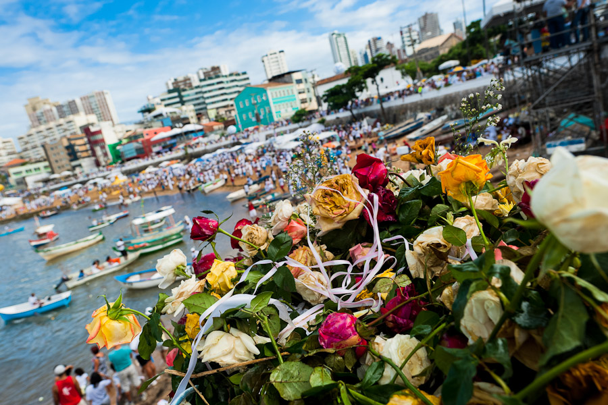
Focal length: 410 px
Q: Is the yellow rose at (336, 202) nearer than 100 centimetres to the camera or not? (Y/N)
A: Y
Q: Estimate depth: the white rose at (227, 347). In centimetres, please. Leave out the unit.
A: 44.8
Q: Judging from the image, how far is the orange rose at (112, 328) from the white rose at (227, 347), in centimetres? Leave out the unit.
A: 15.3
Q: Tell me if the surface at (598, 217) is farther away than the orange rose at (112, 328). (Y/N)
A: N
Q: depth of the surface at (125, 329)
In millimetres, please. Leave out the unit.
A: 501
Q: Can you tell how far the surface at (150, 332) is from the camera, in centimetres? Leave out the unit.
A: 52.1
